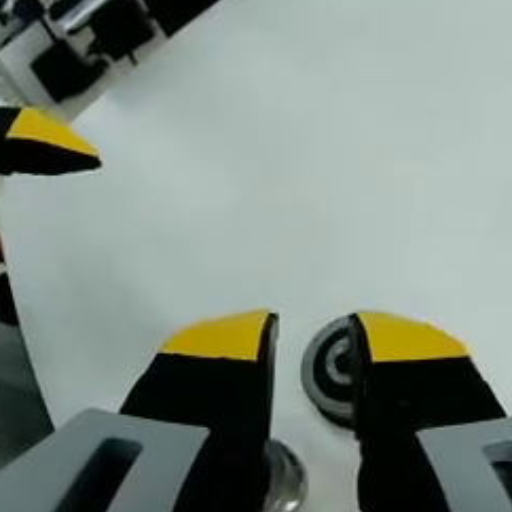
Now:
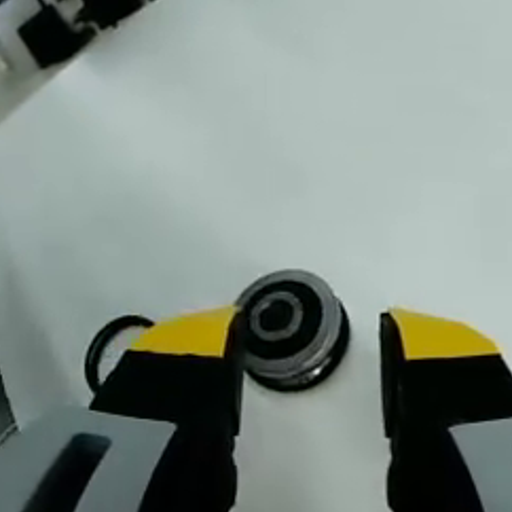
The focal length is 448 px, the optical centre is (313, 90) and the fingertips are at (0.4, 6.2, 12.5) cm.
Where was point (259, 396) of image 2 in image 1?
[321, 432]
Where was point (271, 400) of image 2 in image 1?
[333, 435]
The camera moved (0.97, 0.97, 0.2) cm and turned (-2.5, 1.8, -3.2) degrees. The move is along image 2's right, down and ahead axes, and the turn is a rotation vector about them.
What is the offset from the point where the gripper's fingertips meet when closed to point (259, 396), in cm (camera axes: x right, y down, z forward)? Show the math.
Match in image 1: (321, 432)
Lens distortion: too large to triangulate
Estimated depth ≈ 13.5 cm
Right of the camera ≈ -2.0 cm
Down from the camera ≈ 11.1 cm
From the fingertips = (right, down, depth) - fingertips = (-2.0, 11.1, 13.5) - (0.4, 6.2, 12.5) = (-2.4, 4.9, 1.0) cm
Would closing now pinch that exact spot? no
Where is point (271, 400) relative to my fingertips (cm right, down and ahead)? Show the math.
Match in image 1: (333, 435)
Lens distortion: too large to triangulate
Estimated depth ≈ 13.2 cm
Right of the camera ≈ -1.5 cm
Down from the camera ≈ 11.1 cm
From the fingertips = (right, down, depth) - fingertips = (-1.5, 11.1, 13.2) - (0.4, 6.2, 12.5) = (-1.9, 4.9, 0.7) cm
Would closing now pinch that exact spot? no
